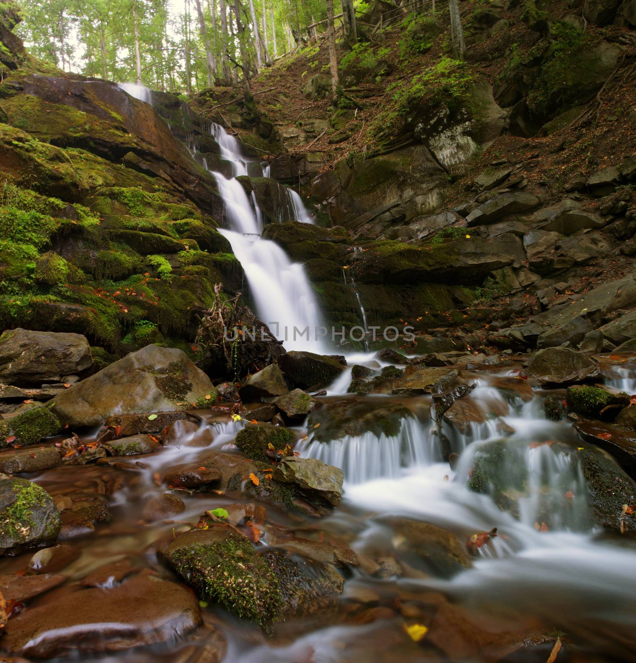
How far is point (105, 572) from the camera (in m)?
2.299
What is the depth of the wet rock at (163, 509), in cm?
330.1
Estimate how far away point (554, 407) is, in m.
4.633
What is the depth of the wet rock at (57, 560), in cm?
237.1
